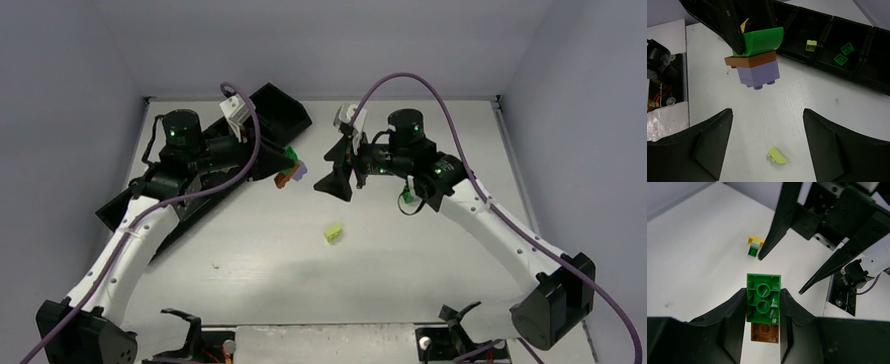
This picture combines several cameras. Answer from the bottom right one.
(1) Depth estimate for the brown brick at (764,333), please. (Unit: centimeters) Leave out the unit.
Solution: 15.4
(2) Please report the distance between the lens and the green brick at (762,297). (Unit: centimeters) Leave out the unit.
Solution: 14.1
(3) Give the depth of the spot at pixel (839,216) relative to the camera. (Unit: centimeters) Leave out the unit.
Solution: 17.1
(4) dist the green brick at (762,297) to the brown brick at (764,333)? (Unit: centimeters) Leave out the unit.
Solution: 4.1
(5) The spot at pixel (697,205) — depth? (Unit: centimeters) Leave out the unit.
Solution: 61.8
